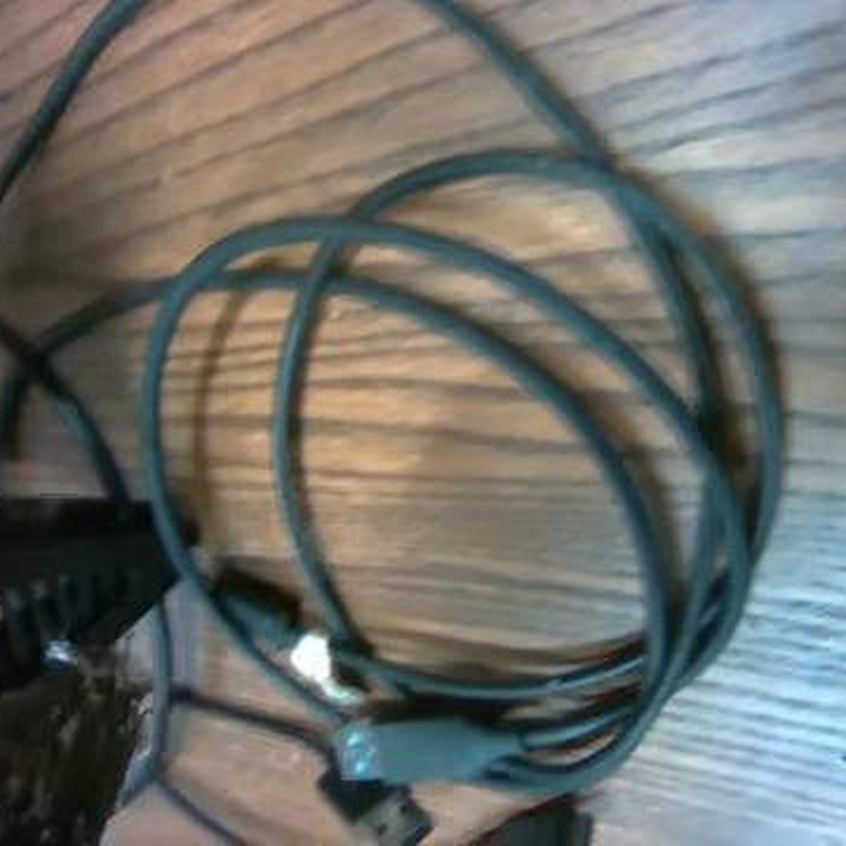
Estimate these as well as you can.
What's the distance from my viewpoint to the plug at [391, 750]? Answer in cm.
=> 16.2 centimetres, roughly.
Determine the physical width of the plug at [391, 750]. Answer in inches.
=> I'd estimate 0.5 inches.
